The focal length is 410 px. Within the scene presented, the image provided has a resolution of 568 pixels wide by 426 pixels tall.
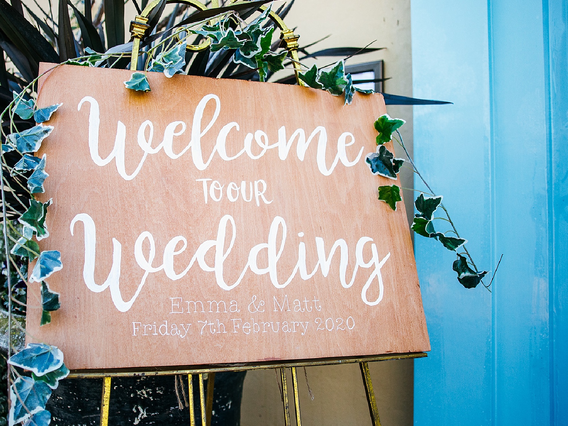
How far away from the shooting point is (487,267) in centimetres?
120

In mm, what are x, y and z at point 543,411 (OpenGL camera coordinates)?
(723, -557, -1186)

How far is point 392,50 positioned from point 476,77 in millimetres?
326

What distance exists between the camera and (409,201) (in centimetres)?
137

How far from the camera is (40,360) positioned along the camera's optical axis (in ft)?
1.94

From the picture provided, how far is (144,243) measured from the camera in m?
0.72

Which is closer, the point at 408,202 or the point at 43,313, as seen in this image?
the point at 43,313

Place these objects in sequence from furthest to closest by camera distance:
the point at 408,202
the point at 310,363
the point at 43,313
1. the point at 408,202
2. the point at 310,363
3. the point at 43,313

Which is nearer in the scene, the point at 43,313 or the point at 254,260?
the point at 43,313

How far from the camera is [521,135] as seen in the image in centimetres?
123

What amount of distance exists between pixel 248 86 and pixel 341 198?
0.30 metres

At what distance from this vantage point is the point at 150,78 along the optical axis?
0.80m

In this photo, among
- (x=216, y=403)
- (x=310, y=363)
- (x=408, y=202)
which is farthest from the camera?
(x=408, y=202)

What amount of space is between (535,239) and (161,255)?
3.43ft

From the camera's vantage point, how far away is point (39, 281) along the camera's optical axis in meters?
0.63

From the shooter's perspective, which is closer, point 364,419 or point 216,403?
point 216,403

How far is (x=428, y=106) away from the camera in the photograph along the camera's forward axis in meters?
1.25

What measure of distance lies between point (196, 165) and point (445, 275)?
83cm

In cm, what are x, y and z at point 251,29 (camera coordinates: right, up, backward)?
(-7, 38, -85)

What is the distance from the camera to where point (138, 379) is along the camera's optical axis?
941 mm

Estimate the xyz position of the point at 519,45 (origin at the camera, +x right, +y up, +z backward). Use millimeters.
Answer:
(670, 482, -1232)

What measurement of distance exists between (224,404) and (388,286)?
0.60 meters

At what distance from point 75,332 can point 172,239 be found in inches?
8.7
